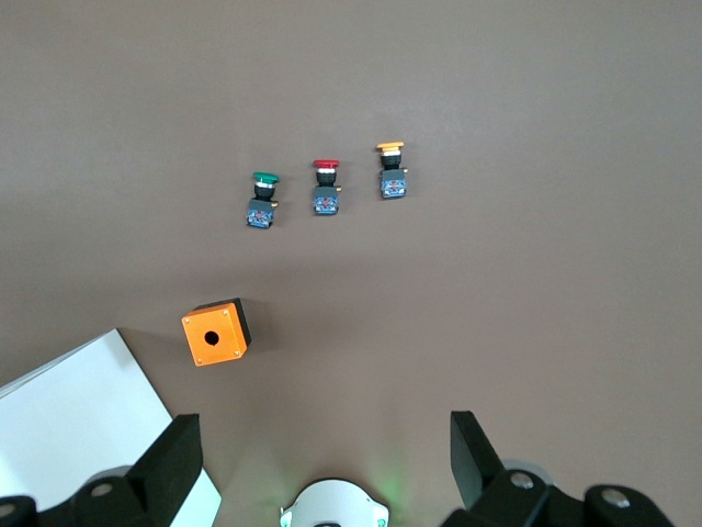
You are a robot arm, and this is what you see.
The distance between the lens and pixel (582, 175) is 62.6 centimeters.
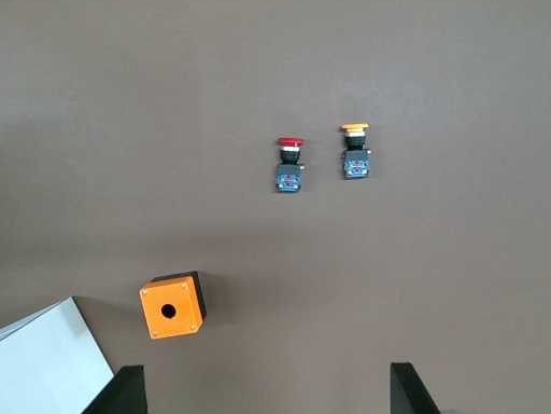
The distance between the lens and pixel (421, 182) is 62.1 centimeters.
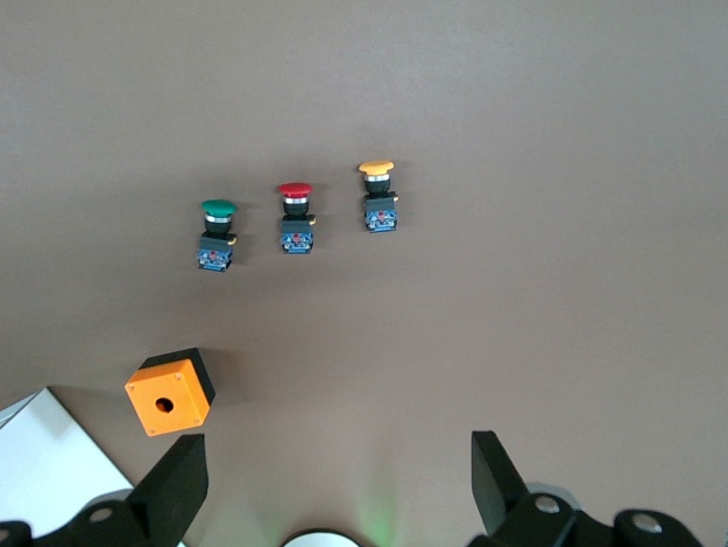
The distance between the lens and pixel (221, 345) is 59.2 centimeters.
